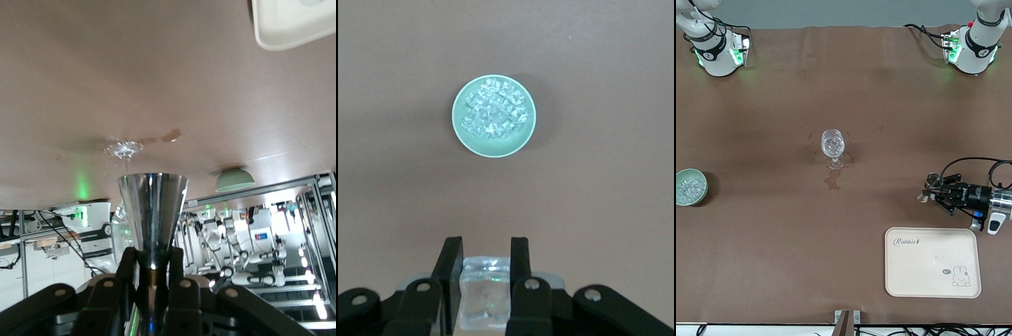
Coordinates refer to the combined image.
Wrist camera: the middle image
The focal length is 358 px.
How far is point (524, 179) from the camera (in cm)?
64.4
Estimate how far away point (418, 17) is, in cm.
59.4
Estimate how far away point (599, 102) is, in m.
0.614
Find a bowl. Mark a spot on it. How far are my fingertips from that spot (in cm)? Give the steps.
Where the fingertips would meet: at (486, 256), depth ≈ 16.4 cm
Bowl: at (494, 116), depth ≈ 59.5 cm
Ahead = object depth - fingertip depth = 59.5 - 16.4 = 43.1 cm
Right of the fingertips ≈ -1.5 cm
Down from the fingertips ≈ -7.7 cm
Total distance = sqrt(ahead^2 + right^2 + down^2) = sqrt(43.1^2 + (-1.5)^2 + (-7.7)^2) = 43.8 cm
